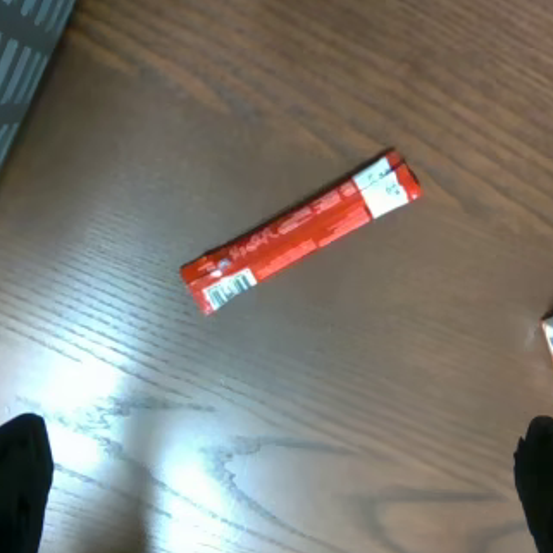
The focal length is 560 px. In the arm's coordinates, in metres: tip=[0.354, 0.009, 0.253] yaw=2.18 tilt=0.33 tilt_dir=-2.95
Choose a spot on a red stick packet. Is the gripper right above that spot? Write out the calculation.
Red stick packet: pixel (376, 188)
Going straight down, the gripper lands at: (219, 237)
Gap right in the picture ≈ 0.098 m
Gap up in the picture ≈ 0.032 m
Picture right, in the arm's axes = (cos(yaw), sin(yaw)) = (cos(2.18), sin(2.18)) = (-0.572, 0.820)
Picture up, in the arm's axes = (-sin(yaw), cos(yaw)) = (-0.820, -0.572)
Move = gap right × picture right + gap up × picture up = 0.098 × (-0.572, 0.820) + 0.032 × (-0.820, -0.572) = (-0.082, 0.062) m
New position = tip + move = (0.354, 0.009) + (-0.082, 0.062) = (0.272, 0.071) m
Length of the move = √((-0.082)² + 0.062²) = 0.103 m
Lined up (within 0.02 m)? 0.103 ≥ 0.02, so no
